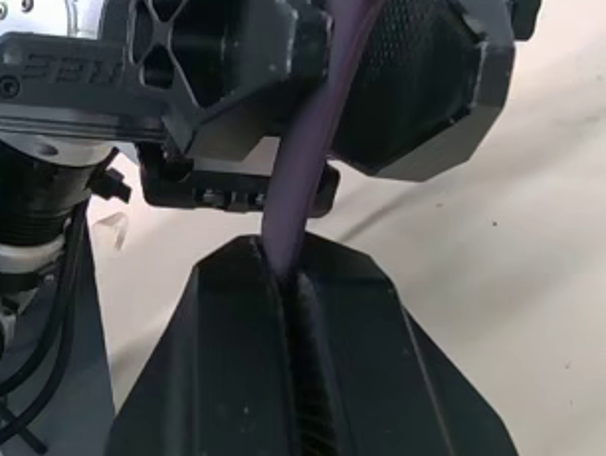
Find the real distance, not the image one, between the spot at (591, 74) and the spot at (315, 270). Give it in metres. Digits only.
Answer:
0.270
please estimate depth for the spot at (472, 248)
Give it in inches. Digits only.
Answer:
11.5
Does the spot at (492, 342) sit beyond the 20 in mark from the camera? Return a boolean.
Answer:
false
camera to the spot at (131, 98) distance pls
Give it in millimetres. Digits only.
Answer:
134
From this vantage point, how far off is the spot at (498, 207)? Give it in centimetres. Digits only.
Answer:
29.9
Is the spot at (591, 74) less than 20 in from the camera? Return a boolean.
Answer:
true
